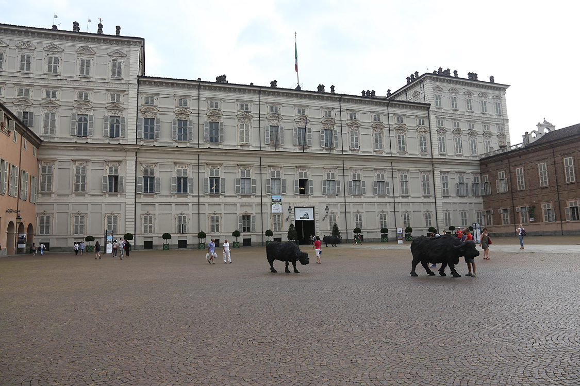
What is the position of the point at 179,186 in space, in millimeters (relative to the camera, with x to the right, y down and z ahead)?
(-11728, -736, 41531)

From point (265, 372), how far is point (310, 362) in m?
0.67

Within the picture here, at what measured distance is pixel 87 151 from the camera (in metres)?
39.4

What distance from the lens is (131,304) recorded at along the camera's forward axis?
9.59m

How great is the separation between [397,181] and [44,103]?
131ft

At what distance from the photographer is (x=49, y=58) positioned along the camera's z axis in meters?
39.5

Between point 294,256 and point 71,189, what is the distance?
3108 cm

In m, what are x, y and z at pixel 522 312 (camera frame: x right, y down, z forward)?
(4.54, 2.35, 7.68)

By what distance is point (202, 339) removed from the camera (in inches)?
250

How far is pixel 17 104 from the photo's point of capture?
38219 mm

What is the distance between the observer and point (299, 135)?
4622 cm

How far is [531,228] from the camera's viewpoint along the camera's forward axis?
1844 inches

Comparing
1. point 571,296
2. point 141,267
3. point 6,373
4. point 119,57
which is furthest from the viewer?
point 119,57

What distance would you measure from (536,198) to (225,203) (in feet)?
120

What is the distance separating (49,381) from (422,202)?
49.3 metres

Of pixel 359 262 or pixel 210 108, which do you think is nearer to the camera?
pixel 359 262

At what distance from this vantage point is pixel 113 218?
39281mm

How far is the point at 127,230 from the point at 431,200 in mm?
36255

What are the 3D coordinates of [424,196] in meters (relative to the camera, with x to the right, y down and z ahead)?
(17.12, 0.43, 50.12)

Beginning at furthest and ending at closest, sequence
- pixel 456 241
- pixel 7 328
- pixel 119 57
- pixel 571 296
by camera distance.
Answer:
1. pixel 119 57
2. pixel 456 241
3. pixel 571 296
4. pixel 7 328

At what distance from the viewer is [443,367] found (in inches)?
193

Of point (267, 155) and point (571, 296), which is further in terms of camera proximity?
point (267, 155)

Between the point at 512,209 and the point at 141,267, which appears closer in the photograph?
the point at 141,267
